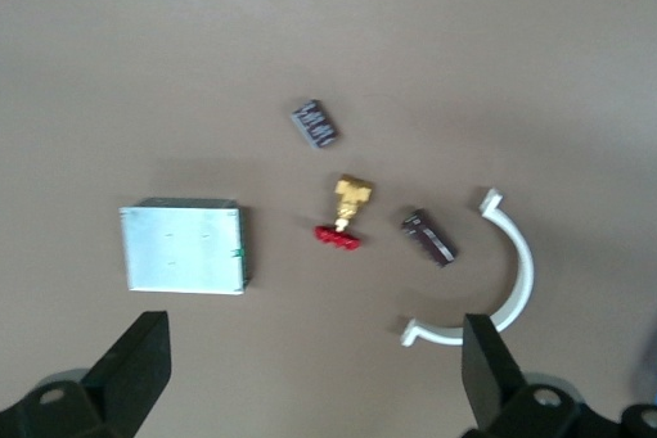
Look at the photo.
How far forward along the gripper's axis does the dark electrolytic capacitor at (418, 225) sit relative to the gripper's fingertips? Roughly 363 millimeters.
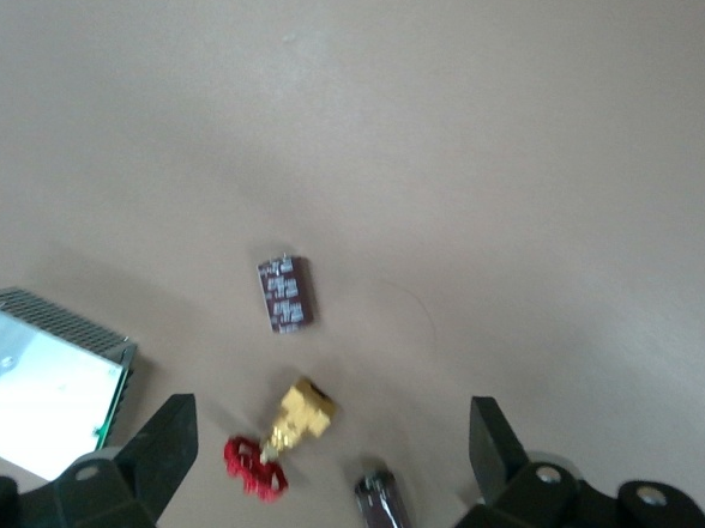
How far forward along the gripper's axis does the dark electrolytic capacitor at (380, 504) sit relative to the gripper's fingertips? Roughly 136 millimeters.
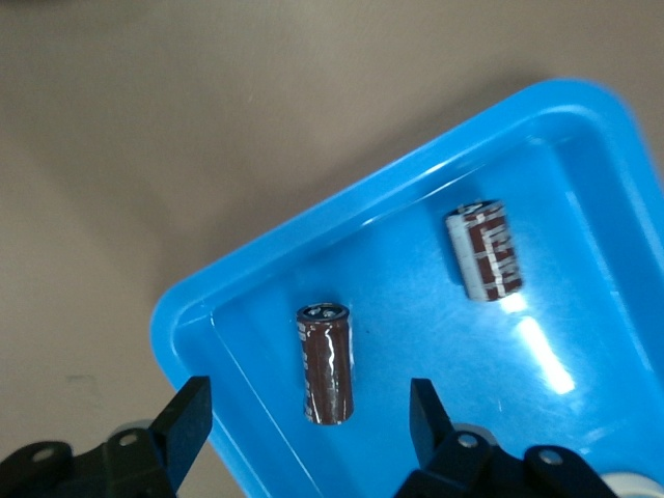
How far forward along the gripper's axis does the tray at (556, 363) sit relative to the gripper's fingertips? Roughly 69 millimeters.
